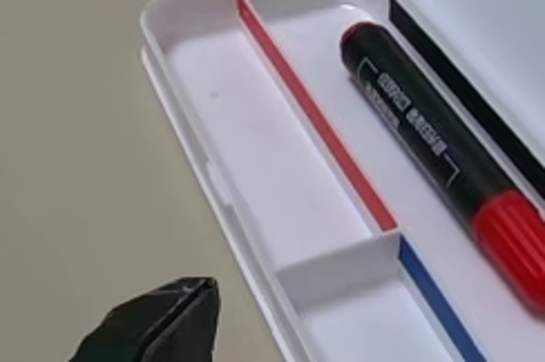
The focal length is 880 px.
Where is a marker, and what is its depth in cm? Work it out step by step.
Position in the image: (476, 191)
Edge pixels: (434, 184), (482, 148)
Apparent span = sqrt((482 - 434)^2 + (184 - 148)^2) = 60 px
True span: about 1.7 cm
Depth = focal length * true span / apparent span = 880 * 1.7 / 60 = 24.9 cm
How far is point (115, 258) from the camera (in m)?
0.24
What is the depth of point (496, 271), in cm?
23.4
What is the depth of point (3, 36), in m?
0.30
